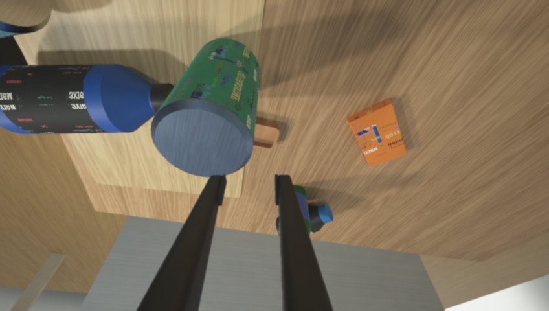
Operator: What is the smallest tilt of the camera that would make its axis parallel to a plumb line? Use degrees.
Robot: 43 degrees.
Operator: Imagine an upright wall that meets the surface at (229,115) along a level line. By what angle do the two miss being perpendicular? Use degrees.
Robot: 46 degrees.
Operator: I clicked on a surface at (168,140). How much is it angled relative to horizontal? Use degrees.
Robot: 0 degrees.
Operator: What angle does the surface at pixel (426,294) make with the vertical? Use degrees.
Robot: 0 degrees.
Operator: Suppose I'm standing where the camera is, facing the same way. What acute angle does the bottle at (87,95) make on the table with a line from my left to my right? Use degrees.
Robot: 1 degree.
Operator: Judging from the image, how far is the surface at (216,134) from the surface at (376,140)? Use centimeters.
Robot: 22 centimetres.
